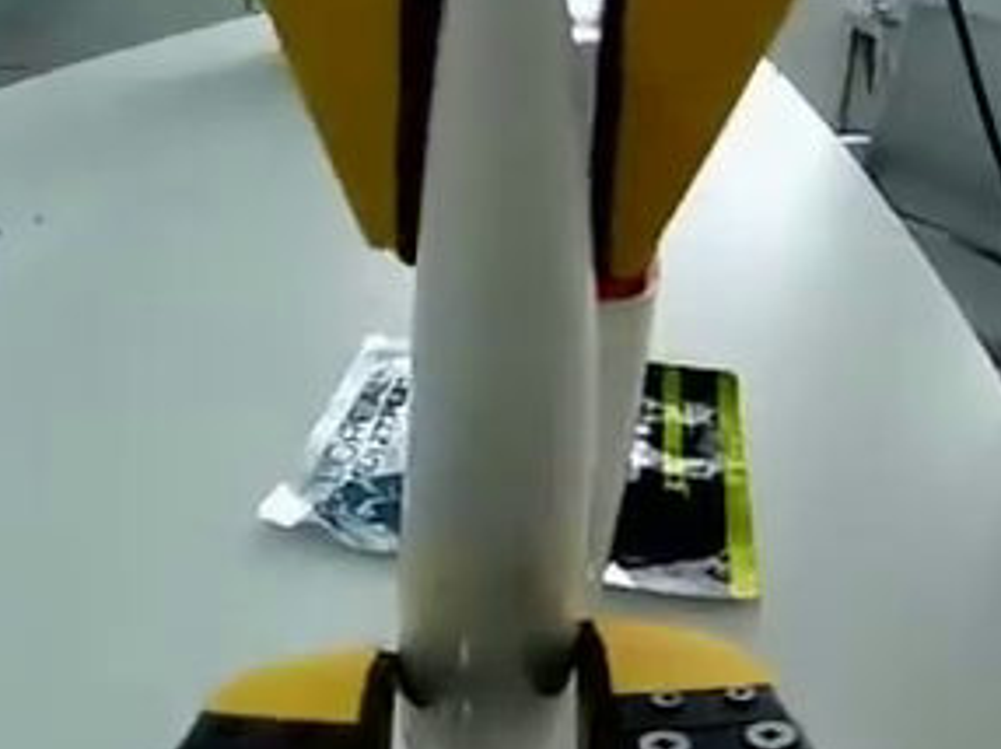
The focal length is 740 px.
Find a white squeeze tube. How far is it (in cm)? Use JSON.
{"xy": [495, 544], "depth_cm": 8.6}
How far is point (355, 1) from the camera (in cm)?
6.7
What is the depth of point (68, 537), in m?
0.213
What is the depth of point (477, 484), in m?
0.082
